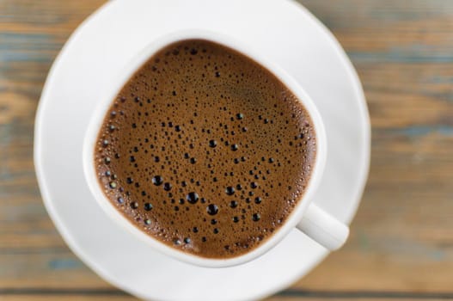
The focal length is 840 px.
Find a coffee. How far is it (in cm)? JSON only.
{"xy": [205, 150], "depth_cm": 30.1}
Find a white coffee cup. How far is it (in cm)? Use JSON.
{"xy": [299, 213], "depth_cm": 28.9}
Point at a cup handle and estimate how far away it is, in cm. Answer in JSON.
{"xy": [323, 228], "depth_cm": 29.1}
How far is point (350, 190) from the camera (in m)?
0.331
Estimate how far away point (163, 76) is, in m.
0.296
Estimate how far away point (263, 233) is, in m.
0.301
